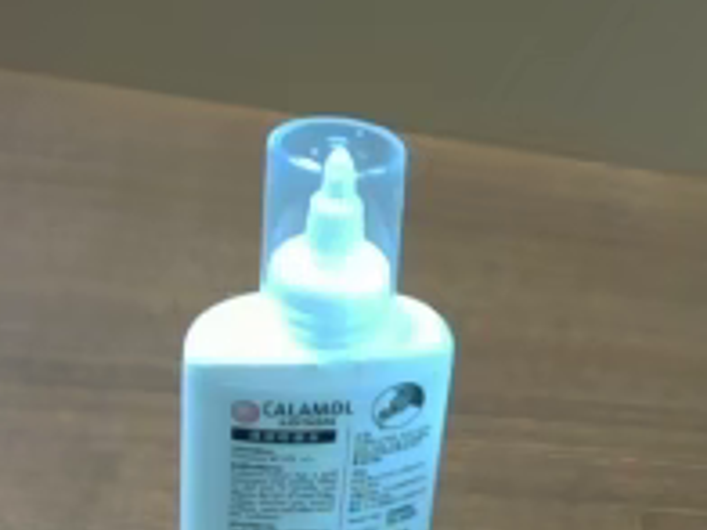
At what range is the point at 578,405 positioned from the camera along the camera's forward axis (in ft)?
1.405

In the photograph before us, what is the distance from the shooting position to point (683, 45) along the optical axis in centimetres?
58.2

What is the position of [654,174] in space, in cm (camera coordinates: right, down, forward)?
(16.0, -4.9, 61.3)

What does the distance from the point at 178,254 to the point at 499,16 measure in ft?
0.671

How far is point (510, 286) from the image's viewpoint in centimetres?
49.8

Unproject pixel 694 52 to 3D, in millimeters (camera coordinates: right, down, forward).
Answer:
(173, -110, 583)

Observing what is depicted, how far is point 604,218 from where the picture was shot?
0.565 metres

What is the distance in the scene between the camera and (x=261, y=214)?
0.537 meters

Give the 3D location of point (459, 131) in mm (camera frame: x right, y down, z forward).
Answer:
(57, -70, 623)

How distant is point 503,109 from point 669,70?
8.9cm

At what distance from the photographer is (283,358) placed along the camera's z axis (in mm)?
272

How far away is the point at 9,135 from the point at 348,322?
1.145 feet

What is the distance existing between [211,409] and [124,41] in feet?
1.248

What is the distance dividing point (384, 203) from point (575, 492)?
0.526 ft

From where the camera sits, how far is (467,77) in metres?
0.608

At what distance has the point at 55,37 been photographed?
631 millimetres

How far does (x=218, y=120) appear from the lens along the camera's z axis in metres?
0.615

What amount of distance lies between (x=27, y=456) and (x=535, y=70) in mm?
324
